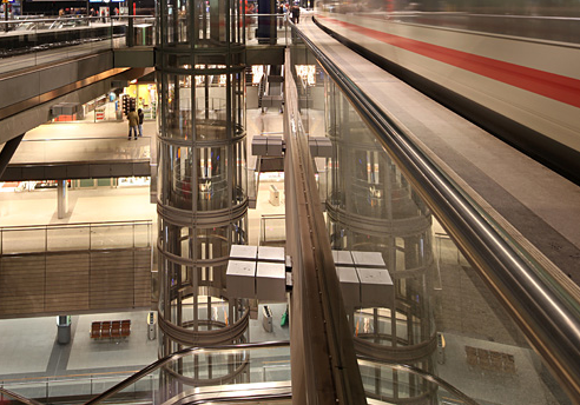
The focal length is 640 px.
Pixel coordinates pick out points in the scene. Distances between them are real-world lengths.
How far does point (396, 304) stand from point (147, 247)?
63.5 ft

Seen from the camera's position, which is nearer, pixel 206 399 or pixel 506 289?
pixel 506 289

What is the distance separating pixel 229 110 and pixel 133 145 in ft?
49.3

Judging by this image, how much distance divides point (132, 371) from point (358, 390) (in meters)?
15.8

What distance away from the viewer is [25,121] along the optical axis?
12.6 m

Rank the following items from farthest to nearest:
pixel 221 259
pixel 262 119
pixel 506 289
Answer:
pixel 262 119
pixel 221 259
pixel 506 289

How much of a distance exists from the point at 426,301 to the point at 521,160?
2041 millimetres

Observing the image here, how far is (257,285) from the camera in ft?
14.2

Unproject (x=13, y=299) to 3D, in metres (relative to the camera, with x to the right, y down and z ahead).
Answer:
(-8.37, 2.98, 19.03)

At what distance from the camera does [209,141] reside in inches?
511

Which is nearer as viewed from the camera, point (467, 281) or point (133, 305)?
point (467, 281)

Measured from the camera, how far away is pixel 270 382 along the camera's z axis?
732 centimetres

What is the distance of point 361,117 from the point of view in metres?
5.08

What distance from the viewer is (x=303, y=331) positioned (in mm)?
3043

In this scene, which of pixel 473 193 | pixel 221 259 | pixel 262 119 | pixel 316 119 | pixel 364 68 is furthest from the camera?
pixel 262 119

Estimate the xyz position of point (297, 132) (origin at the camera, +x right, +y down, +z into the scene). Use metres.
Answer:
(0.07, -0.76, 6.96)

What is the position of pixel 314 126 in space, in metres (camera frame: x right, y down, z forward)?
(0.23, -0.77, 6.54)

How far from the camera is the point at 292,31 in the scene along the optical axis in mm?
22619

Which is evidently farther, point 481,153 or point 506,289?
point 481,153

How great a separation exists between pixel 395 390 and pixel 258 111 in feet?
57.4

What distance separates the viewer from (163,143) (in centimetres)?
1323

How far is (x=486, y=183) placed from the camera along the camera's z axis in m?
3.12

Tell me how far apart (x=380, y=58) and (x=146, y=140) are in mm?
19527
